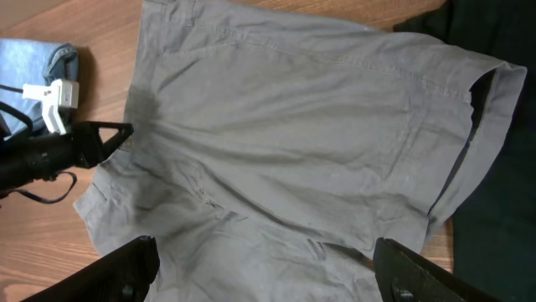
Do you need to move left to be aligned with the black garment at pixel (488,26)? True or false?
false

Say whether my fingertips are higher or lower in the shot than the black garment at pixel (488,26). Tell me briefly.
In the shot, the fingertips appear lower than the black garment at pixel (488,26).

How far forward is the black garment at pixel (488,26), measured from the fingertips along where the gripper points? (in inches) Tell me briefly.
The approach-axis offset between the TCP and the black garment at pixel (488,26) is 10 in.

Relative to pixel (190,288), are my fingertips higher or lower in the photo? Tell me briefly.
The fingertips are higher in the photo.

